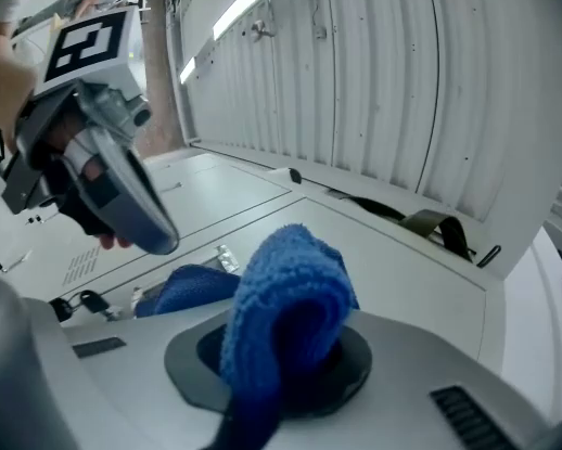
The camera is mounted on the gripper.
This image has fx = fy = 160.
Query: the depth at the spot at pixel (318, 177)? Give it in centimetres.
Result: I'd estimate 135.2 centimetres.
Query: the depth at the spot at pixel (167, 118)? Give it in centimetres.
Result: I'd estimate 313.9 centimetres.
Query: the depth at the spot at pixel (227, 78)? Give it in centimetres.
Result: I'd estimate 190.5 centimetres.
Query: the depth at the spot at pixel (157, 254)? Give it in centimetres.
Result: I'd estimate 10.6 centimetres.
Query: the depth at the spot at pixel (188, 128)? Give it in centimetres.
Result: I'd estimate 352.2 centimetres.
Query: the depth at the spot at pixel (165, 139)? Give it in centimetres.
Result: I'd estimate 334.5 centimetres.
